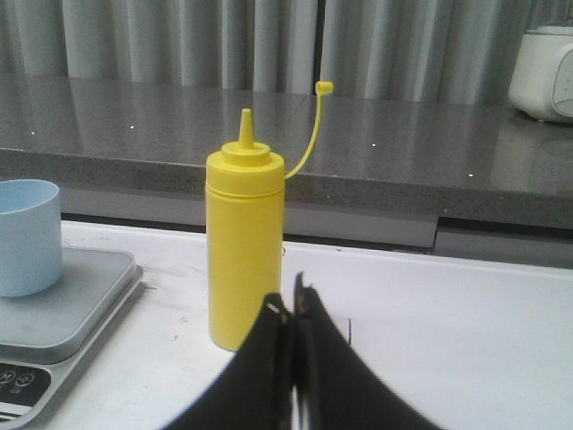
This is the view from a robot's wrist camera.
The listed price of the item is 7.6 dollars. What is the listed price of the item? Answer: 7.6 dollars
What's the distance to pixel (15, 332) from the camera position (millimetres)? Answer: 341
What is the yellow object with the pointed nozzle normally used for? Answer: Dispensing condiments or sauces
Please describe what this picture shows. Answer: A yellow squeeze bottle stands on a white surface beside a light blue cup on a grey platform, with a dark countertop behind them and a dark gripper in the foreground.
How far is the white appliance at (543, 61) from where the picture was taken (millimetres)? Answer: 834
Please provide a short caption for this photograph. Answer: Yellow squeeze bottle on a white tabletop
